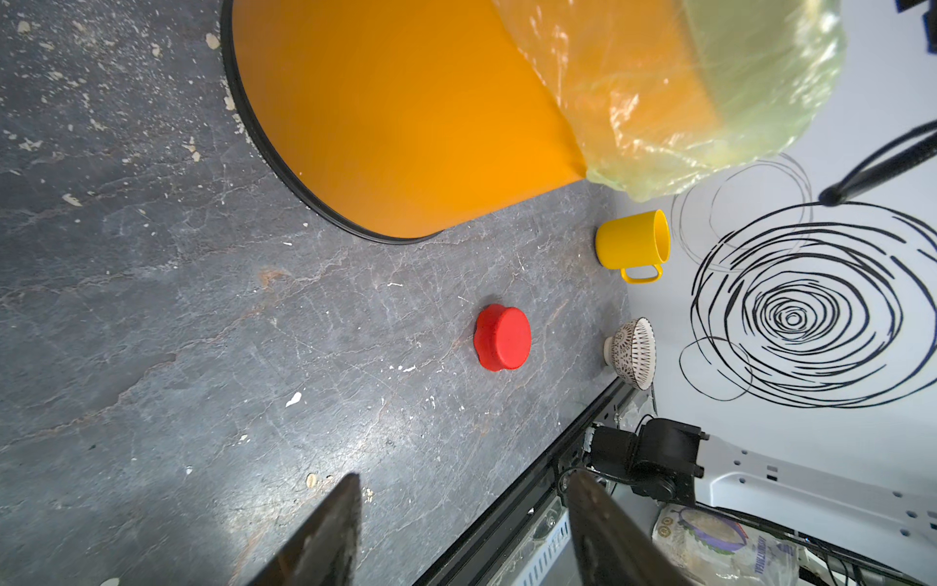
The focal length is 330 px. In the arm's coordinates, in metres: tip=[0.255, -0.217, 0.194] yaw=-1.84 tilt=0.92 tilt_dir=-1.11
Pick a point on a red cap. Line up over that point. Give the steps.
Red cap: pixel (502, 328)
Where the gripper would land: (278, 393)
Gap right in the image ≈ 0.204 m
Gap up in the image ≈ 0.042 m
Image right, in the arm's axes = (cos(yaw), sin(yaw)) = (cos(-1.84), sin(-1.84)) = (-0.266, -0.964)
Image up, in the arm's axes = (-sin(yaw), cos(yaw)) = (0.964, -0.266)
Move = gap right × image right + gap up × image up = 0.204 × (-0.266, -0.964) + 0.042 × (0.964, -0.266) = (-0.014, -0.208) m
Target = tip + move = (0.255, -0.217) + (-0.014, -0.208) = (0.241, -0.425) m
Length of the move = √((-0.014)² + (-0.208)²) = 0.208 m
Lined up before moving (within 0.02 m)? 0.208 ≥ 0.02, so no
